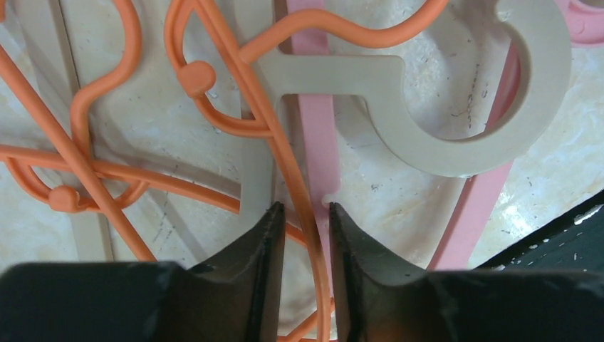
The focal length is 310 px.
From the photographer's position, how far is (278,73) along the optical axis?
126mm

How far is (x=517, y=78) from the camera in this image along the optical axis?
0.394 feet

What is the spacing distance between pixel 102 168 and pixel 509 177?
0.708 feet

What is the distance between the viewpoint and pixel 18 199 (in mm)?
163

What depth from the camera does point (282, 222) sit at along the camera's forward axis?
115mm

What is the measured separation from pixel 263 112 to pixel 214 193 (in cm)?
5.7

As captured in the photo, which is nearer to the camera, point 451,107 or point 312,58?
point 312,58

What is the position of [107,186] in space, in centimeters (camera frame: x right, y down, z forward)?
(-10.7, 0.8, 16.3)

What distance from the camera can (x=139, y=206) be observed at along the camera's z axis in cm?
16.7

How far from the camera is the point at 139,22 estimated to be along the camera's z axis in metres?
0.13

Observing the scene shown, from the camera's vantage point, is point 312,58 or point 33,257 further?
point 33,257

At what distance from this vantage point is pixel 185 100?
0.15 m

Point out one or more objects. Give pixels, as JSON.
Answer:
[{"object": "orange hanger", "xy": [274, 138]}]

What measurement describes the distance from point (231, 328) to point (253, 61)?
104mm

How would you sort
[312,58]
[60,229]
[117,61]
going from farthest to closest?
[60,229] > [117,61] > [312,58]

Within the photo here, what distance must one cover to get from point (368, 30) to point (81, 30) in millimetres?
130

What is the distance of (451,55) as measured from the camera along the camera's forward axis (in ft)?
0.49

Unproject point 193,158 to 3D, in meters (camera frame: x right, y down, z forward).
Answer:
(-0.059, -0.006, 0.160)
